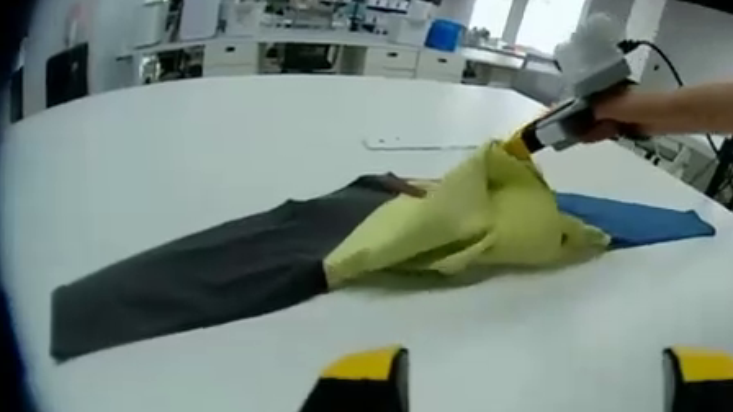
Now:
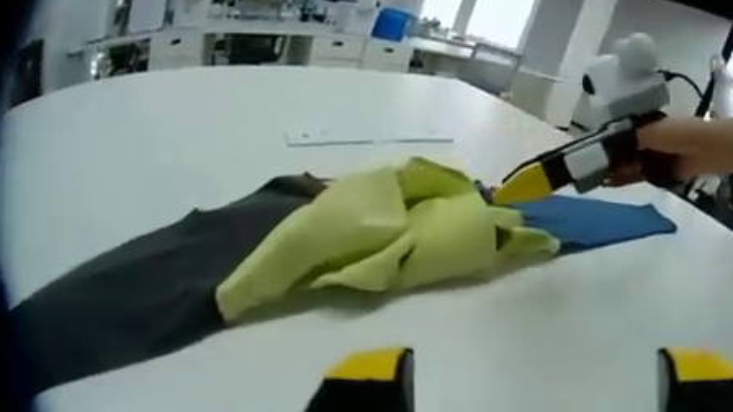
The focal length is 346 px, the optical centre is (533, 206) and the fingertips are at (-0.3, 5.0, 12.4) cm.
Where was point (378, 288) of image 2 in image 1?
[461, 269]
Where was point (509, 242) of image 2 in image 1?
[570, 239]
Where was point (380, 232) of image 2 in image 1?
[465, 224]
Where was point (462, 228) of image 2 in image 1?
[535, 224]
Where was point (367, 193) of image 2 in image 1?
[453, 191]
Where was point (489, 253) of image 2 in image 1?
[554, 247]
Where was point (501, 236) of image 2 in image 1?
[565, 237]
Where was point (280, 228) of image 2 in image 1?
[373, 216]
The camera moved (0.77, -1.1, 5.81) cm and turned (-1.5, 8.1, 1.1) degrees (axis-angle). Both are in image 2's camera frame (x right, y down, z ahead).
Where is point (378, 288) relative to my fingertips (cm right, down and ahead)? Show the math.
In image 1: (461, 269)
Lens distortion: too large to triangulate
Estimated depth ~ 22.4 cm
Right of the camera ~ -11.0 cm
Down from the camera ~ 5.9 cm
Offset = (right, down, depth) - fingertips = (-11.0, 5.9, 22.4) - (-0.3, 5.0, 12.4) = (-10.7, 0.9, 10.0) cm
Between the fingers? no
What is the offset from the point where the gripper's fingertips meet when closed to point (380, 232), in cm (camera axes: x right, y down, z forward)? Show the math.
In image 1: (465, 224)
Lens distortion: too large to triangulate
Estimated depth ~ 23.6 cm
Right of the camera ~ -11.2 cm
Down from the camera ~ 2.0 cm
Offset = (right, down, depth) - fingertips = (-11.2, 2.0, 23.6) - (-0.3, 5.0, 12.4) = (-10.9, -3.0, 11.2) cm
Between the fingers? no
